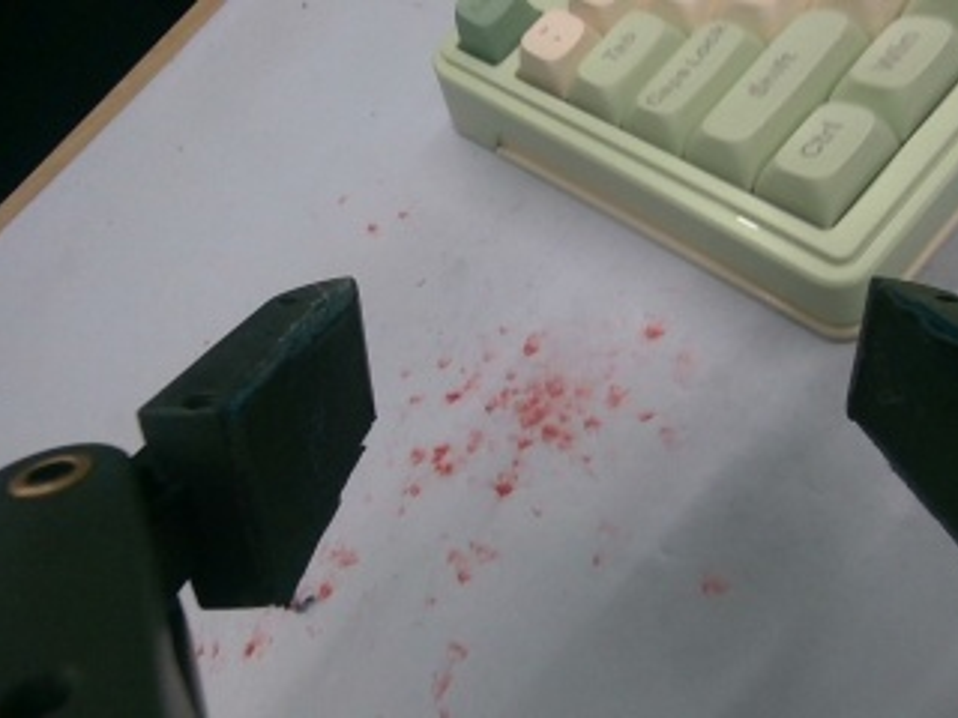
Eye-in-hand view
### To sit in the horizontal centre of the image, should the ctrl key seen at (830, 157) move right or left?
left

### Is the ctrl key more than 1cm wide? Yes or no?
yes

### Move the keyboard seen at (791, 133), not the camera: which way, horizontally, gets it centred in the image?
left

